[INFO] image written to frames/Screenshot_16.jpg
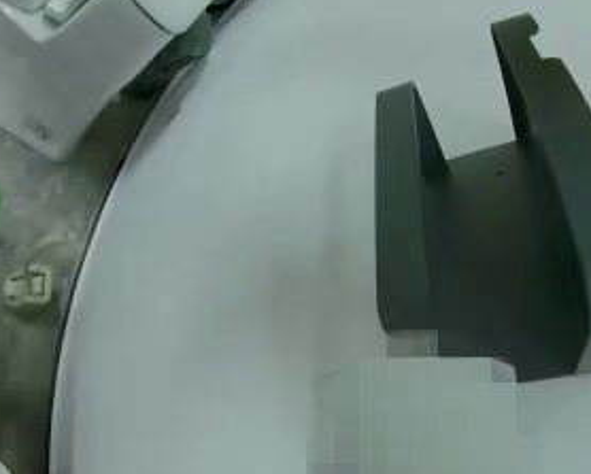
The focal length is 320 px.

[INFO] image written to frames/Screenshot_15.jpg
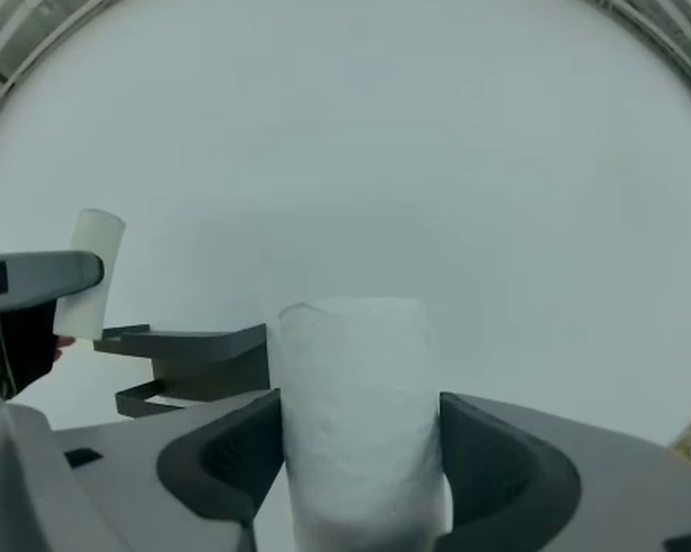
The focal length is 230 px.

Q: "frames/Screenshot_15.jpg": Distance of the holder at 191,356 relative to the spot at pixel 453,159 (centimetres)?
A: 36.5
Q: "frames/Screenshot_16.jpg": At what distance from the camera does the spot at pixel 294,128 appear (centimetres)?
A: 42.5
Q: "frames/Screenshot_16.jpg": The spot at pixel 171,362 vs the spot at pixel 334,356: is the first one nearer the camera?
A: no
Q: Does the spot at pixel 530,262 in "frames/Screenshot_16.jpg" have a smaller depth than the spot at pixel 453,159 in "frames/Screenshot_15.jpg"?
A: yes
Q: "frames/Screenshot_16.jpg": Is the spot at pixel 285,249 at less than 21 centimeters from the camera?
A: no
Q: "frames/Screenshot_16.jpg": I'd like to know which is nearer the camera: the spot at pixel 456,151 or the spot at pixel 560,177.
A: spot at pixel 560,177
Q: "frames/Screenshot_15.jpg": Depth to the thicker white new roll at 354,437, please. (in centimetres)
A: 7.1
